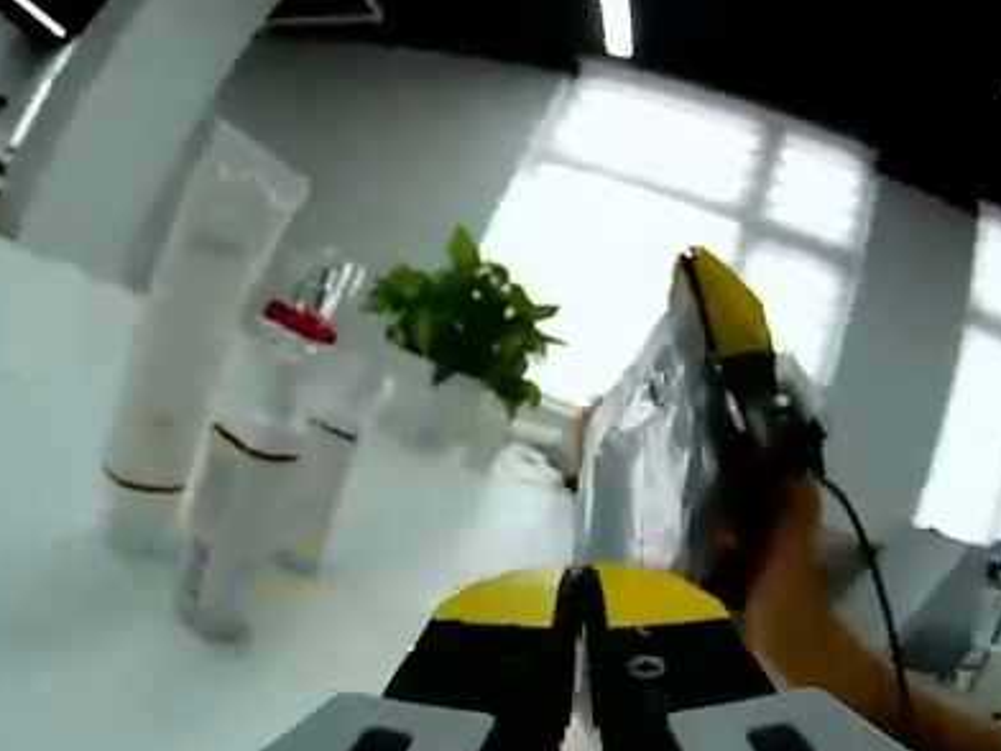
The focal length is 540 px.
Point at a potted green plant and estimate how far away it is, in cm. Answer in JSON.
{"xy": [466, 315], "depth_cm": 91.0}
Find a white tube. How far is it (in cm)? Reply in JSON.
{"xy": [238, 205], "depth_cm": 19.5}
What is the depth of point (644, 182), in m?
2.55
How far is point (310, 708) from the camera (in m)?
0.14
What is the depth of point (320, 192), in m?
2.65
